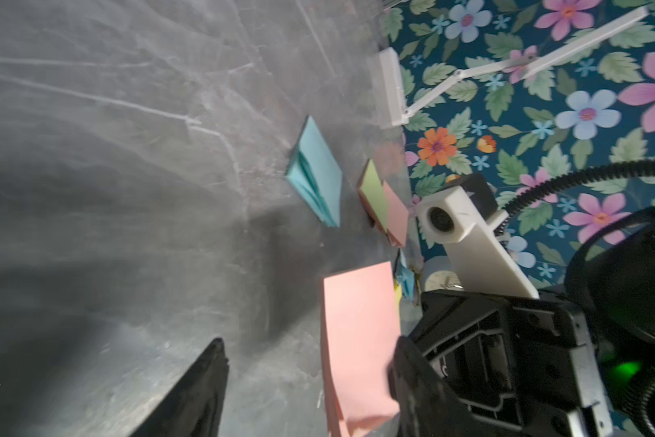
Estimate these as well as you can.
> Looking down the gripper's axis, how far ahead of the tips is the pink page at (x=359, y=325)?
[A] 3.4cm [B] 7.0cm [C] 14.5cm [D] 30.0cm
A
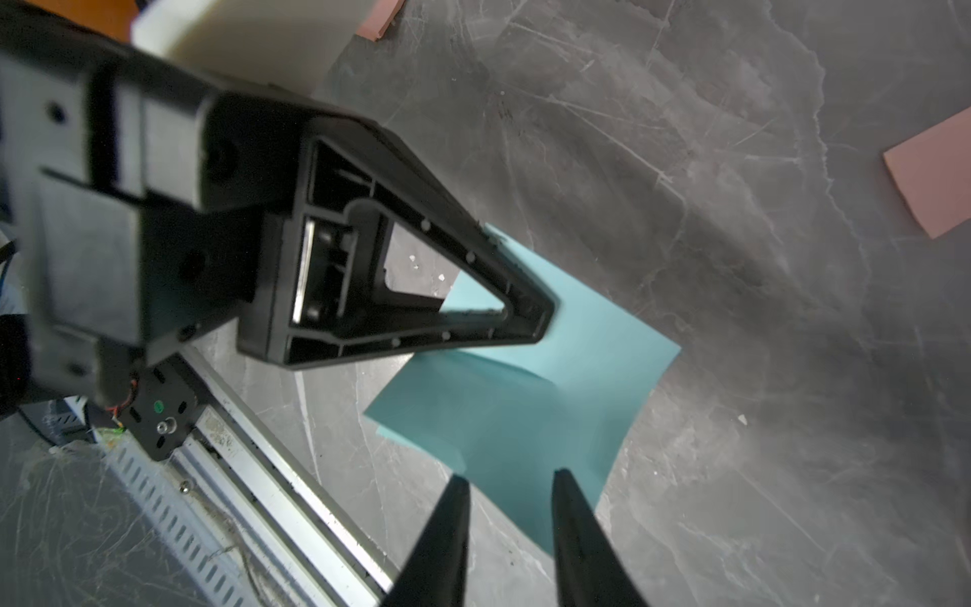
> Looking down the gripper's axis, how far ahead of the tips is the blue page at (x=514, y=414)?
2.3cm
